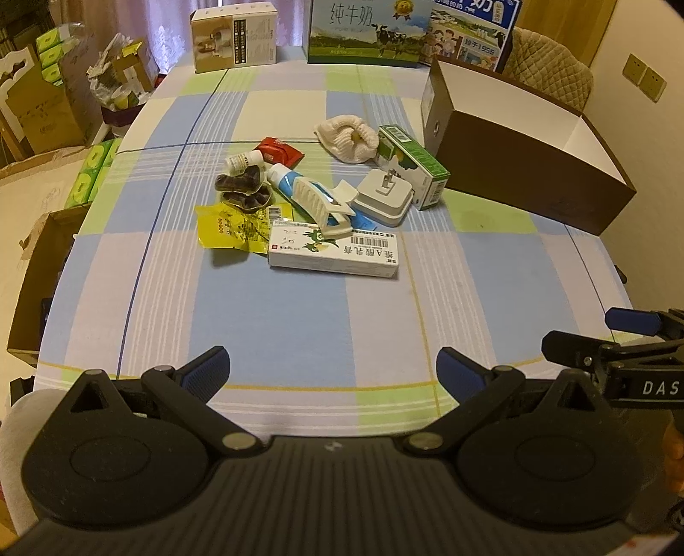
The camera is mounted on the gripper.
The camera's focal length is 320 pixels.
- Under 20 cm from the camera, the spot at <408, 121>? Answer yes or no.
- no
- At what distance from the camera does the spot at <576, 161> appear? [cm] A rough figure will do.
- 32 cm
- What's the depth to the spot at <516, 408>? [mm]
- 77 mm
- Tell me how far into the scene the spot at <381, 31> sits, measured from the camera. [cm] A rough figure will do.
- 56 cm
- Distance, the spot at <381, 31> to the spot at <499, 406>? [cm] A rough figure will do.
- 76 cm
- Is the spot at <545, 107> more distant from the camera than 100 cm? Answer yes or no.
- no
